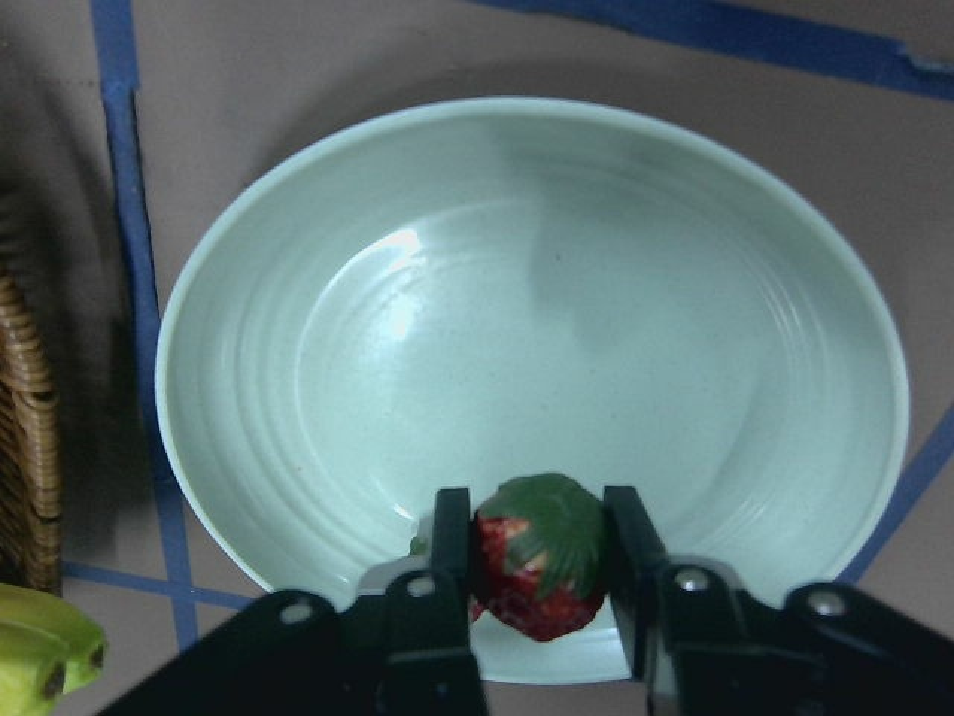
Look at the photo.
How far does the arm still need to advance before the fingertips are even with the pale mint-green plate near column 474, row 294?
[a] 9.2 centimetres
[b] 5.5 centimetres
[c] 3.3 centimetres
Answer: [c]
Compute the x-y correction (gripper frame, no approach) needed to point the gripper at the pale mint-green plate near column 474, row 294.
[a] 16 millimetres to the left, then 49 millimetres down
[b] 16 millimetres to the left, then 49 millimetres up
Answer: [b]
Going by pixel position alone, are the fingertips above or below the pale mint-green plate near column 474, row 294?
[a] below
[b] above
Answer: [a]
